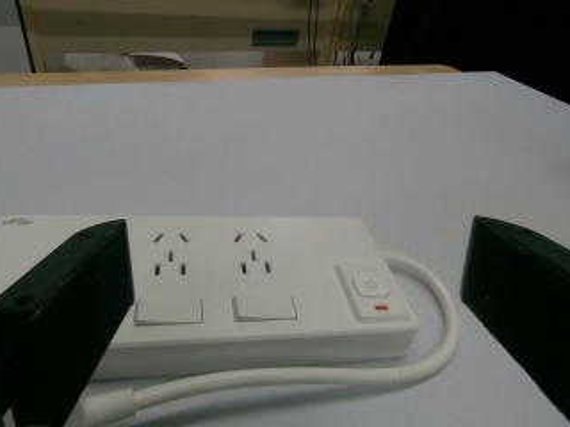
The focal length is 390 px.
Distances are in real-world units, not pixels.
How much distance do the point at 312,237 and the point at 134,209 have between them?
0.127 m

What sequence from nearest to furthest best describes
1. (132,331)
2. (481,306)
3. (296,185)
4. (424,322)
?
1. (481,306)
2. (132,331)
3. (424,322)
4. (296,185)

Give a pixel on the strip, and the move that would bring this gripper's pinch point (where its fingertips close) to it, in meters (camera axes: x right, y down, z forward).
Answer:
(260, 274), offset (-0.013, 0.024, 0.087)

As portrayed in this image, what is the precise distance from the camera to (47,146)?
12.07 inches

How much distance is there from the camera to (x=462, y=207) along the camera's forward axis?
1.100 feet

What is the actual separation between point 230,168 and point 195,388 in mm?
202

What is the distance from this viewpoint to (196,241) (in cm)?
21.1

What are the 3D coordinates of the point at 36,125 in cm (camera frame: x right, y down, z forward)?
(-22.4, -8.0, 33.0)

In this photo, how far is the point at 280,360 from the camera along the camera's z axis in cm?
18.5

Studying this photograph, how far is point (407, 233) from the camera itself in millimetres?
294

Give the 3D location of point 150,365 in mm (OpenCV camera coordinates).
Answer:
(-60, 68, 169)

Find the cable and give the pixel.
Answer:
(451, 330)

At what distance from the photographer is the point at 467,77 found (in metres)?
0.662

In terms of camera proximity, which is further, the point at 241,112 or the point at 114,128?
the point at 241,112

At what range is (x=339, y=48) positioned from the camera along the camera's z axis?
1.707m

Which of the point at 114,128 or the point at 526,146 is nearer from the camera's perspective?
the point at 114,128

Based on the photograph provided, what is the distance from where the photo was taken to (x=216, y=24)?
1425mm

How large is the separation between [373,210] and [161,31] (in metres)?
1.334
